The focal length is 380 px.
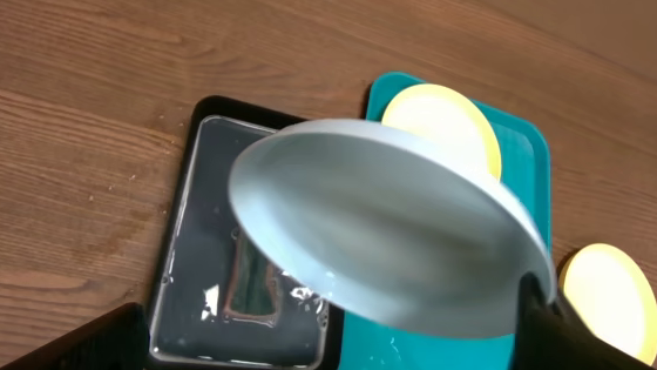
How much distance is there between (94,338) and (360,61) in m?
0.501

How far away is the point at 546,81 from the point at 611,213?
0.242m

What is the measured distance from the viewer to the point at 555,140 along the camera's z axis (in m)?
0.610

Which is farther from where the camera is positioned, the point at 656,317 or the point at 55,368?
the point at 656,317

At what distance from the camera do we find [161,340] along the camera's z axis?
1.163 feet

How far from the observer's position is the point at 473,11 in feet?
2.059

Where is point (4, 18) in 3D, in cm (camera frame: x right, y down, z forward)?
(-33.1, -17.0, 39.2)

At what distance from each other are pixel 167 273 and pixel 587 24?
2.769 feet

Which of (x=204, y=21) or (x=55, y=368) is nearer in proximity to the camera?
(x=55, y=368)

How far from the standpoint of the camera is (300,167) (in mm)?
212

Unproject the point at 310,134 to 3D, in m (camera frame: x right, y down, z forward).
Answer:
(-0.008, -0.023, 0.175)

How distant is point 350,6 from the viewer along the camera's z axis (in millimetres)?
545

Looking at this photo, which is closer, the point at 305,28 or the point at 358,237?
the point at 358,237

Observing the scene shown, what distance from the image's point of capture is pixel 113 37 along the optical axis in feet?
1.386

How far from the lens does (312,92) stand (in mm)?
487

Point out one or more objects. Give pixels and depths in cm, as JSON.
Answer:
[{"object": "turquoise tray", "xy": [528, 142], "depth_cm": 58.3}, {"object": "black tray", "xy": [197, 271], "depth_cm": 38.1}]

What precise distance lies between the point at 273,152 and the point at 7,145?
0.321 meters

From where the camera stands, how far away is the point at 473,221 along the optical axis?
191mm
